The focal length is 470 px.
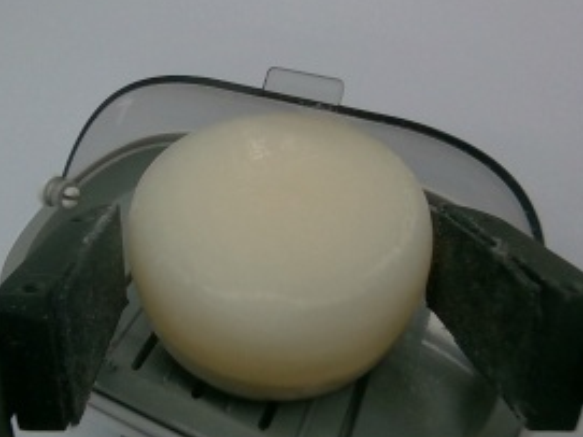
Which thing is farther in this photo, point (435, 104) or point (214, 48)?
point (214, 48)

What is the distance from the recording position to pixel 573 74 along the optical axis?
199 millimetres

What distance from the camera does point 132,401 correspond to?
0.259ft

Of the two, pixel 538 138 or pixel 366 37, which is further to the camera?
pixel 366 37

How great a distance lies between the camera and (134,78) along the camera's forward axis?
0.22m

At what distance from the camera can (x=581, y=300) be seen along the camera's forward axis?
68 millimetres

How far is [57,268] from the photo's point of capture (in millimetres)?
68

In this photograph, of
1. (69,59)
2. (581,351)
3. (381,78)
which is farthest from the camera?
(69,59)

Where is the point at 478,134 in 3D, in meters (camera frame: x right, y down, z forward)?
(0.072, -0.032, 0.188)

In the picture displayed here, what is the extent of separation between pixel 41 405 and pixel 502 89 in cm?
19.8

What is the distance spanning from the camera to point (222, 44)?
230 millimetres

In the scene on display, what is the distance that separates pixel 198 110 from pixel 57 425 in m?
0.09

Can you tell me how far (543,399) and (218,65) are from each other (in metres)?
0.19

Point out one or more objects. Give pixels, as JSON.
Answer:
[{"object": "grey soap case", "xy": [403, 431]}]

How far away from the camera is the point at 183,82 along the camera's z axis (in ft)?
0.43

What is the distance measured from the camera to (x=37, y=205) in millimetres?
188

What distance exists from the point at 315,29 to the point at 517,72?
0.09 m

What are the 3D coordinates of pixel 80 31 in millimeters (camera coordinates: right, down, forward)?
(-118, -106, 249)
